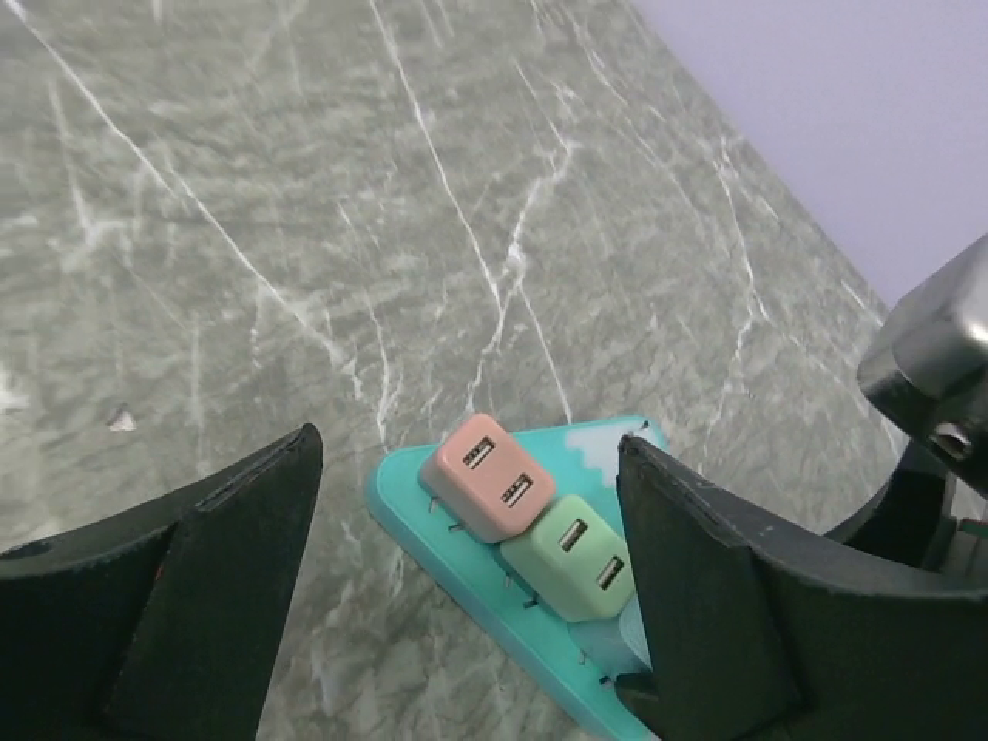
Tell me the width of the teal socket block located at (571, 556) in the real world. Tell me briefly. -> 4.0 cm or so.
More than 10 cm wide: is that true of the pink cube charger? (Y/N) -> N
